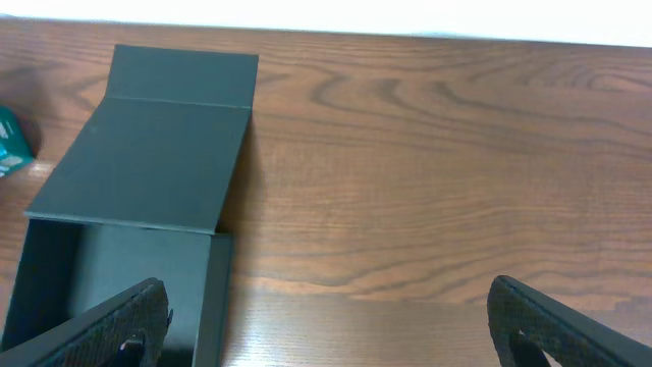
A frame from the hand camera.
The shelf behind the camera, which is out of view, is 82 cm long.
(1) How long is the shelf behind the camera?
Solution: 82 cm
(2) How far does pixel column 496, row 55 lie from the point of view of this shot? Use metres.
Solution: around 0.450 metres
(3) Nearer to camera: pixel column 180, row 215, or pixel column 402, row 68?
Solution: pixel column 180, row 215
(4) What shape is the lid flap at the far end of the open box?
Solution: Roughly rectangular
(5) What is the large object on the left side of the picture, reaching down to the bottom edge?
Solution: An open, empty dark box
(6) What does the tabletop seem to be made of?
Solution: It seems to be made of wood, or something with a wood-grain finish.
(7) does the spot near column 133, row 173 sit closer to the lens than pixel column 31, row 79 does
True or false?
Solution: true
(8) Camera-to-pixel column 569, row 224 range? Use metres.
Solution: around 0.413 metres
